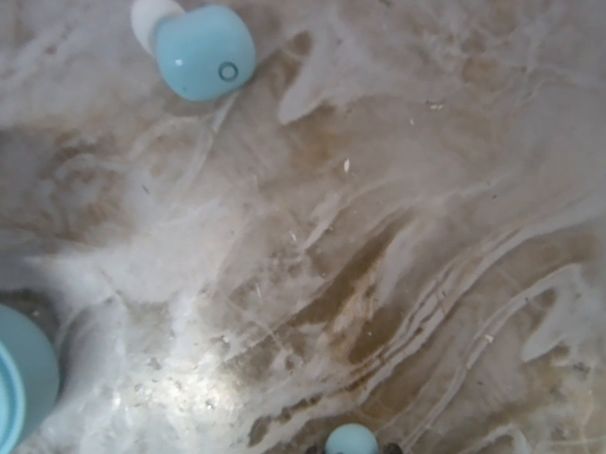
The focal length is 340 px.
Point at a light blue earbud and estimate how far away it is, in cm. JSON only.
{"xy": [198, 43], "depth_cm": 7.2}
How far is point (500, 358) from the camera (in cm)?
10.1
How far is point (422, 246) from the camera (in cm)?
9.5
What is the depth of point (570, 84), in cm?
9.1
